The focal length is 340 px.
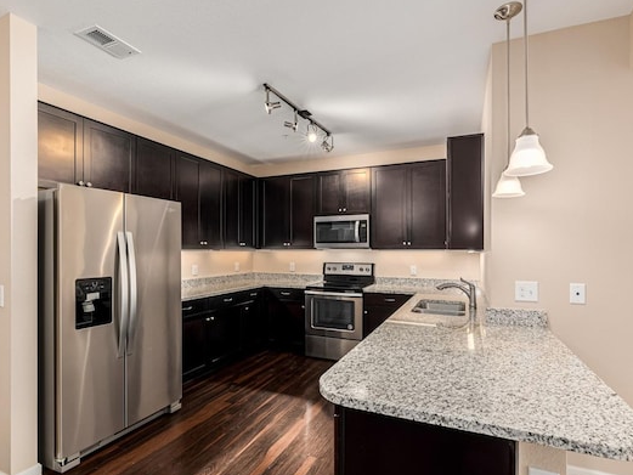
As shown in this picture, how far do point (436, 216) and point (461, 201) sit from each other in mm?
1579

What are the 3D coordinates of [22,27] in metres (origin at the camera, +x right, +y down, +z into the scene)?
(-1.66, -1.19, 2.02)

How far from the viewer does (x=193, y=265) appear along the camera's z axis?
426 cm

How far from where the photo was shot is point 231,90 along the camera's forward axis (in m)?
2.75

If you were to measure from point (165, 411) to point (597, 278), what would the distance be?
322 cm

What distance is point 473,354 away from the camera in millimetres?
1459

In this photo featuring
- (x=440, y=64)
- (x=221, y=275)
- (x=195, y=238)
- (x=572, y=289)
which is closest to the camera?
(x=572, y=289)

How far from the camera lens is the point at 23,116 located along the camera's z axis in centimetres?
206

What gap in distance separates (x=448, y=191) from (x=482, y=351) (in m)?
1.42

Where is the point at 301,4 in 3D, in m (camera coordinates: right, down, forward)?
(-0.07, -1.19, 1.78)

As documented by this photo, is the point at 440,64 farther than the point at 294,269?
No

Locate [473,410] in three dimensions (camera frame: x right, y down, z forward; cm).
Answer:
(45, 49, 94)

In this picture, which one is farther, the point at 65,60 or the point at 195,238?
the point at 195,238

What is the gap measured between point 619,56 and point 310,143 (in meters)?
2.94

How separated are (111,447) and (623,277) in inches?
133

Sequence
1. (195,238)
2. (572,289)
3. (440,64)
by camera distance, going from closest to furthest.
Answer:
(572,289) → (440,64) → (195,238)

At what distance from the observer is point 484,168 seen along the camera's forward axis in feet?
7.95

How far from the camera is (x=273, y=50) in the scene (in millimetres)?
2193

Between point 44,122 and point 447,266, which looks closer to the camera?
point 44,122

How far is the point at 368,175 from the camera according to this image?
4419mm

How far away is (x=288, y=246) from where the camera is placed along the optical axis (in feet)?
15.9

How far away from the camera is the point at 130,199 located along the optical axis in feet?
8.41

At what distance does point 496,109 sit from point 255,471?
2.65m
